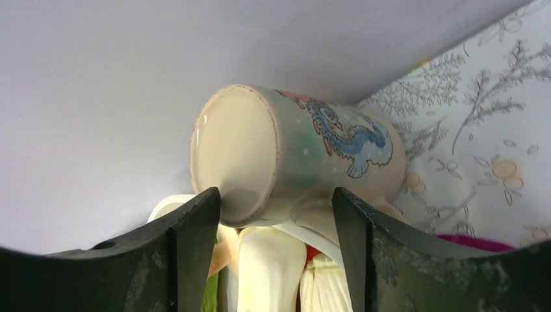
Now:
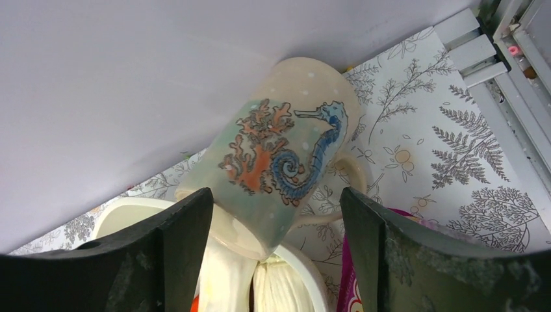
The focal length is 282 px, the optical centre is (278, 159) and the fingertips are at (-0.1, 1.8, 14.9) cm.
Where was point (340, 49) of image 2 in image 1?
[413, 39]
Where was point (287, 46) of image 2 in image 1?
[343, 36]
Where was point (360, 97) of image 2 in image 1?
[440, 96]
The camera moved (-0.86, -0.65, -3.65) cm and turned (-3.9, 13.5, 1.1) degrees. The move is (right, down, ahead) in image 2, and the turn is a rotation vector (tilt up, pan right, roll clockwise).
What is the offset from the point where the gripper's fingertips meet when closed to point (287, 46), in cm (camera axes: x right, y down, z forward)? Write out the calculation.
In image 1: (343, 36)
Lens distortion: small
Without the rotation = (343, 36) rotated by (3.9, -13.5, -1.1) degrees = (274, 15)
Shift in y = 15 − 46 = -31 px
Pixels from centre = 15 − 159 = -144 px
Depth = (focal length × move down − pixels from centre × move ahead) ÷ shift = (282 × (-0.65) − (-144) × (-3.65)) ÷ (-31) = (-183.3 − 525.6) ÷ (-31) = -708.9 ÷ (-31) = 22.9 cm
Right of the camera = (x − centre x) × depth ÷ focal length = (287 − 278) × 22.9 ÷ 282 = 0.7 cm
Down from the camera = (y − centre y) × depth ÷ focal length = (46 − 159) × 22.9 ÷ 282 = -9.2 cm
Offset = (right, down, depth) − fingertips = (0.7, -9.2, 22.9) − (-0.1, 1.8, 14.9) = (0.8, -11.0, 8.0) cm
Is that point where the fingertips would close? no
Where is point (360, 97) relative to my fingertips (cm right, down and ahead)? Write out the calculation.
In image 1: (440, 96)
Lens distortion: small
Without the rotation = (440, 96) rotated by (3.9, -13.5, -1.1) degrees = (361, 80)
Shift in y = 80 − 97 = -17 px
Pixels from centre = 80 − 159 = -79 px
Depth = (focal length × move down − pixels from centre × move ahead) ÷ shift = (282 × (-0.65) − (-79) × (-3.65)) ÷ (-17) = (-183.3 − 288.35) ÷ (-17) = -471.65 ÷ (-17) = 27.7 cm
Right of the camera = (x − centre x) × depth ÷ focal length = (360 − 278) × 27.7 ÷ 282 = 8.1 cm
Down from the camera = (y − centre y) × depth ÷ focal length = (97 − 159) × 27.7 ÷ 282 = -6.1 cm
Offset = (right, down, depth) − fingertips = (8.1, -6.1, 27.7) − (-0.1, 1.8, 14.9) = (8.2, -7.9, 12.8) cm
Is that point where the fingertips would close? no
